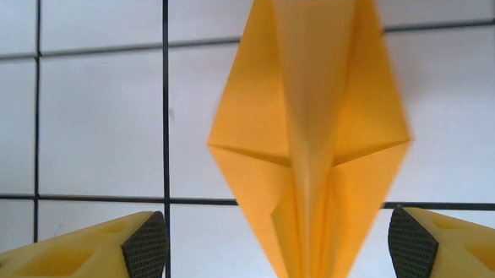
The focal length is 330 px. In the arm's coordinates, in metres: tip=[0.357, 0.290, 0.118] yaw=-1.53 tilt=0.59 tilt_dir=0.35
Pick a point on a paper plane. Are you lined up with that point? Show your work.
Paper plane: pixel (308, 143)
Where the gripper would land: (309, 183)
Error right in the image: about 0.000 m
Error up in the image: about 0.021 m
Image right, in the arm's axes = (cos(yaw), sin(yaw)) = (cos(-1.53), sin(-1.53)) = (0.041, -0.999)
Image up, in the arm's axes = (-sin(yaw), cos(yaw)) = (0.999, 0.041)
Move = error right * image right + error up * image up = 0.000 * (0.041, -0.999) + 0.021 * (0.999, 0.041) = (0.021, 0.001) m
New position = tip + move = (0.357, 0.290) + (0.021, 0.001) = (0.378, 0.291) m
Distance to move = sqrt(0.021^2 + 0.001^2) = 0.021 m
Lined up (within 0.02 m)? 0.021 >= 0.02, so no
